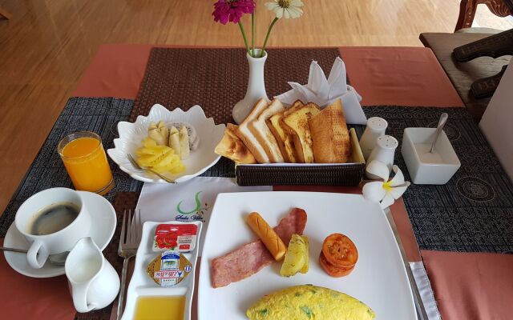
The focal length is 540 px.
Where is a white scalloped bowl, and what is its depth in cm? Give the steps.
Position in the image: (168, 117)
Endpoints: (107, 150), (222, 137)
Size in pixels = √((222 − 107)² + (150 − 137)²) = 116 px
Actual size ≈ 18.7 cm
Depth = focal length × actual size ÷ size in pixels = 540 × 18.7 ÷ 116 = 87.1 cm
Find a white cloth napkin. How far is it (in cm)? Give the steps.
Position in the image: (186, 199)
Endpoints: (136, 209), (271, 186)
Size in pixels = √((271 − 136)² + (209 − 186)²) = 137 px
Actual size ≈ 20.1 cm
Depth = focal length × actual size ÷ size in pixels = 540 × 20.1 ÷ 137 = 79.2 cm
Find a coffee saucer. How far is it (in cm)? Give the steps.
Position in the image: (96, 234)
Endpoints: (9, 265), (115, 212)
Size in pixels = √((115 − 9)² + (265 − 212)²) = 119 px
Actual size ≈ 15.9 cm
Depth = focal length × actual size ÷ size in pixels = 540 × 15.9 ÷ 119 = 72.2 cm
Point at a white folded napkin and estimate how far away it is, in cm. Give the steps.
Position in the image: (328, 91)
Endpoints: (288, 82), (359, 102)
Size in pixels = √((359 − 288)² + (102 − 82)²) = 74 px
Actual size ≈ 11.9 cm
Depth = focal length × actual size ÷ size in pixels = 540 × 11.9 ÷ 74 = 86.8 cm
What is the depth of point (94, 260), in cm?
65.4
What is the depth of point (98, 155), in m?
0.776
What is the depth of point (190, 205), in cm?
78.9
